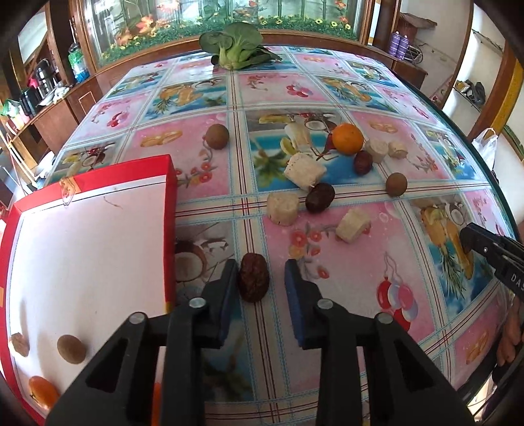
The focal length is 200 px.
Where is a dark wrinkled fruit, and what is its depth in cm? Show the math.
Pixel: (253, 279)
Edges: (250, 303), (257, 253)
Span in the image = sqrt((257 - 250)**2 + (303 - 253)**2) = 50 px
Physical span ~ 3.0 cm
Distance = focal length * physical span / span in the image = 200 * 3.0 / 50 = 12.0 cm
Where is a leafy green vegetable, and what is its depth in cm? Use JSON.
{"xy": [236, 46], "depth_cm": 27.1}
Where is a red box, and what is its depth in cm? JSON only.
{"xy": [170, 183], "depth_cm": 13.8}
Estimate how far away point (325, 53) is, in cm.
39.5
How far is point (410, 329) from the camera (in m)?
0.098
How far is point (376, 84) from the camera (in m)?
0.324
